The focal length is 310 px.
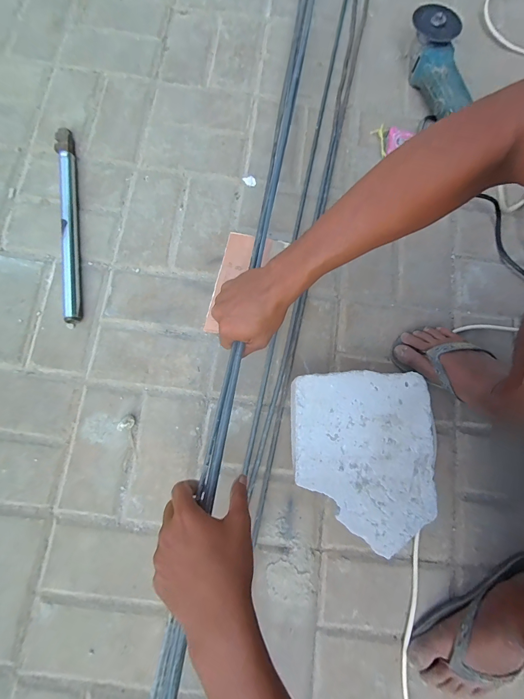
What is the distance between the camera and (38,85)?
0.658 meters

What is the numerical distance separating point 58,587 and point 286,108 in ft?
2.836

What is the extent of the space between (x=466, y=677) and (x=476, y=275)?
63.0 centimetres

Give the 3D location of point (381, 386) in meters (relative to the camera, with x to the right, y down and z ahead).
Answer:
(0.179, 0.056, 0.458)

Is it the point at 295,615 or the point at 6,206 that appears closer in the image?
the point at 295,615

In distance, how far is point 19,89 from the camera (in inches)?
25.43

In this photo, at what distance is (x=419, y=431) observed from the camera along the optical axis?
450 mm

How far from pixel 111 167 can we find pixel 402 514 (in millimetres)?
811

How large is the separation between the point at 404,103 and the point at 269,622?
999 mm

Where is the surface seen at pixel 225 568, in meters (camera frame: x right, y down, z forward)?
(-0.031, 0.187, 0.260)

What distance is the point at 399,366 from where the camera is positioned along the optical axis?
1.723 feet

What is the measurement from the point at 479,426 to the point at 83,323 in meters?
0.714

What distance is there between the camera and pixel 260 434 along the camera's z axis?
1.659ft

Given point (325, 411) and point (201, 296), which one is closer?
point (325, 411)

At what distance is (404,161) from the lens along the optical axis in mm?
265

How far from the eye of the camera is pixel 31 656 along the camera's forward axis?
0.453 m

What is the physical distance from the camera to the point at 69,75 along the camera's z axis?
668mm

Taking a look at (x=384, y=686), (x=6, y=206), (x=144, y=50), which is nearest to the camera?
(x=384, y=686)

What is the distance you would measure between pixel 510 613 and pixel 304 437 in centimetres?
33.8

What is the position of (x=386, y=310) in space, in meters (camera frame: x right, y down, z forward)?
(0.231, -0.071, 0.565)

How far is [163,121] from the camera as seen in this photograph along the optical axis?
0.649m

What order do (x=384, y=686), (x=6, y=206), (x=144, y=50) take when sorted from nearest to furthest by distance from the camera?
(x=384, y=686) < (x=6, y=206) < (x=144, y=50)

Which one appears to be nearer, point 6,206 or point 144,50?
point 6,206
